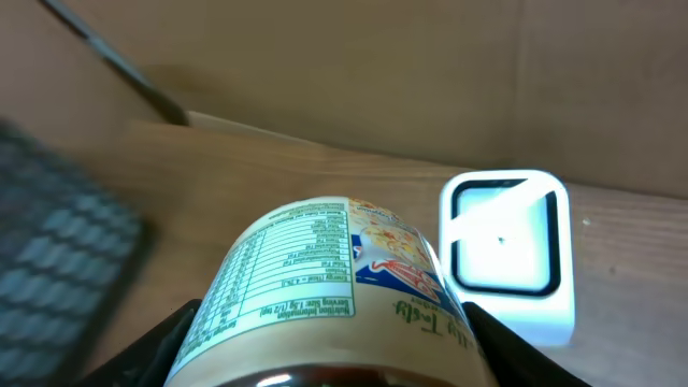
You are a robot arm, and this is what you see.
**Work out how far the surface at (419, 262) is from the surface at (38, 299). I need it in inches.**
18.1 inches.

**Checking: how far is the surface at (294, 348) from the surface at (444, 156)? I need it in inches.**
14.7 inches.

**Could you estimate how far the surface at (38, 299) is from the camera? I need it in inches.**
14.5 inches.

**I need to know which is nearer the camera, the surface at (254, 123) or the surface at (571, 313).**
The surface at (571, 313).

